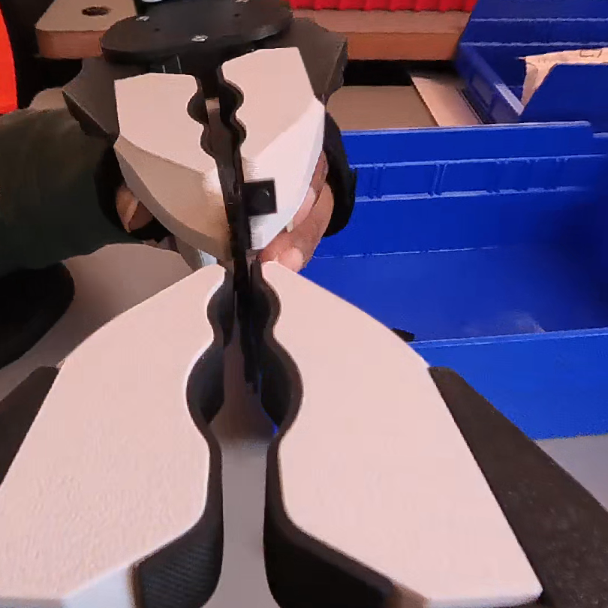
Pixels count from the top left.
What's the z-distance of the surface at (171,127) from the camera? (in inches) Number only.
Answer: 6.6
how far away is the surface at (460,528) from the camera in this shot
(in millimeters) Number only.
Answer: 73
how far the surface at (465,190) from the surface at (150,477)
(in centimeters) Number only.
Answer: 44.0
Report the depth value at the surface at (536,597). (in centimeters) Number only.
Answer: 6.6
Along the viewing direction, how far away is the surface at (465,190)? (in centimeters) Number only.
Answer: 47.8
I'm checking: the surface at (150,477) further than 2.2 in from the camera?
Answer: yes
